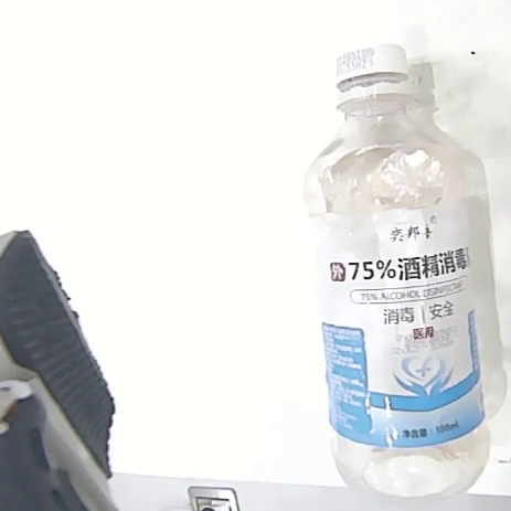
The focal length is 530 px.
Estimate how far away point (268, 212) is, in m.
0.27
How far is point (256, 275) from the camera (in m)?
0.28
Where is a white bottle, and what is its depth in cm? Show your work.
Pixel: (396, 198)
Endpoints: (380, 44), (428, 496)
Size in the image = sqrt((428 - 380)^2 + (496 - 44)^2) = 455 px
Physical size ≈ 17.4 cm
Depth = focal length * physical size / size in the image = 530 * 17.4 / 455 = 20.3 cm
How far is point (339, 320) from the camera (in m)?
0.20
